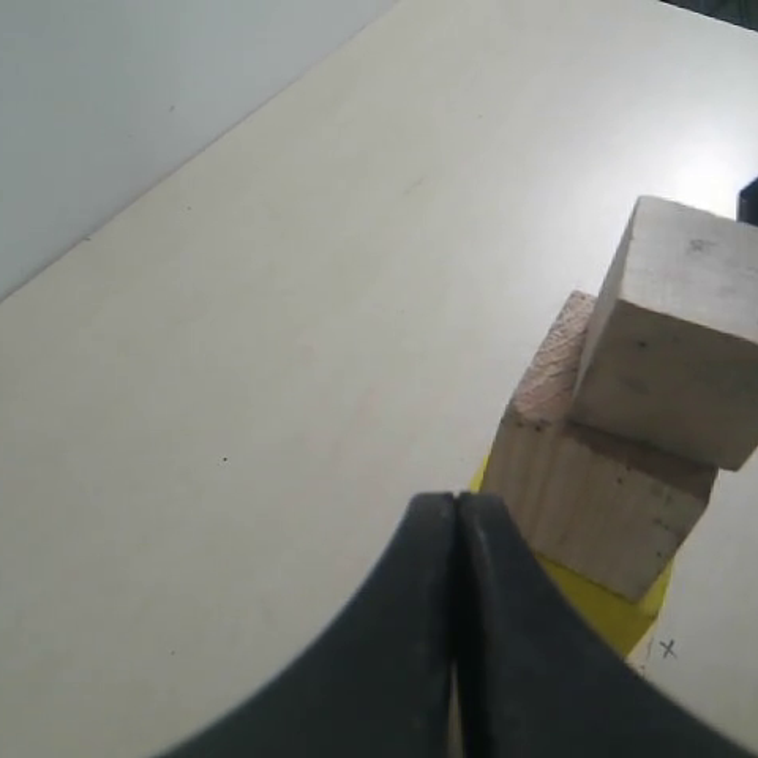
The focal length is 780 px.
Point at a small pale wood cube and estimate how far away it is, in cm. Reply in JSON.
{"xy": [701, 348], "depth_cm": 15.5}
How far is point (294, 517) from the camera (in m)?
0.363
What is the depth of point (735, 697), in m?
0.340
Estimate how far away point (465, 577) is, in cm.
9.8
